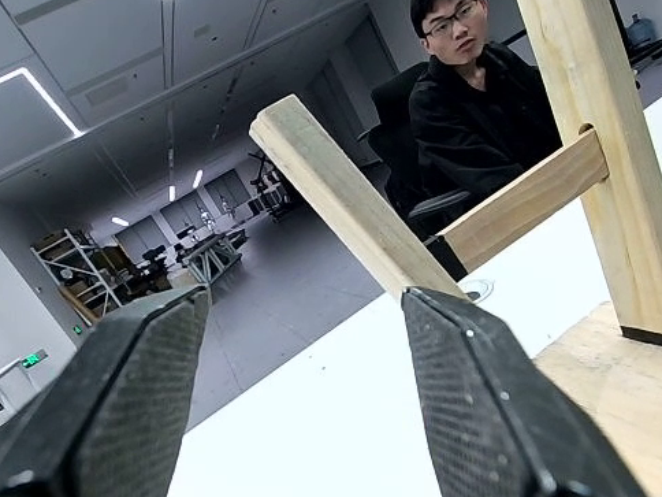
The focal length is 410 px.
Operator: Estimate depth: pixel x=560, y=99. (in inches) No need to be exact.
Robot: 10
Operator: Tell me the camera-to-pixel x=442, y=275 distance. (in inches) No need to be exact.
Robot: 8
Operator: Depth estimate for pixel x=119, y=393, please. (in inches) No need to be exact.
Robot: 2
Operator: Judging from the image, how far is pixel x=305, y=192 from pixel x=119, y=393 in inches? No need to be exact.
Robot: 6
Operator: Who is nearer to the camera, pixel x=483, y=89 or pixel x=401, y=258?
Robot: pixel x=401, y=258
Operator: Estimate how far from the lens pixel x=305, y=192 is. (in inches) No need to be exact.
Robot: 8
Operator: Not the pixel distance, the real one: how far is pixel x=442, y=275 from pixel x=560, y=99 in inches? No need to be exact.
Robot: 5
